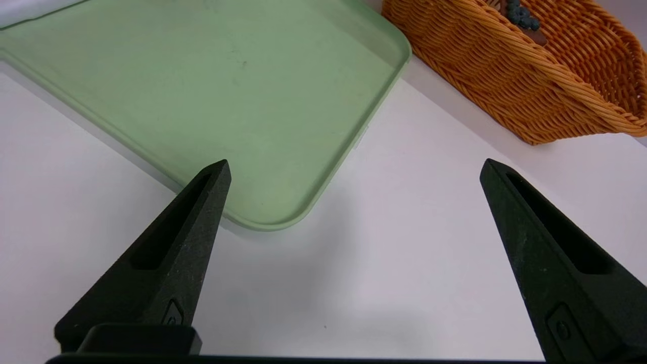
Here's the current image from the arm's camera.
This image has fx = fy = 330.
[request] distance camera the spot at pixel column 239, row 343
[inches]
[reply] approximately 6.9 inches
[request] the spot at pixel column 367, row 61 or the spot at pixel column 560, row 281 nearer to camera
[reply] the spot at pixel column 560, row 281
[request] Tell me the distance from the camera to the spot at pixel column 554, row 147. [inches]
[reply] approximately 14.7 inches
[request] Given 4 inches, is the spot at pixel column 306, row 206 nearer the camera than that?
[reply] no
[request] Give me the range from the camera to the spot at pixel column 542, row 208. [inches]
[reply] approximately 3.6 inches
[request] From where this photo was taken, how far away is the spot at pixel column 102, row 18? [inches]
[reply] approximately 9.1 inches
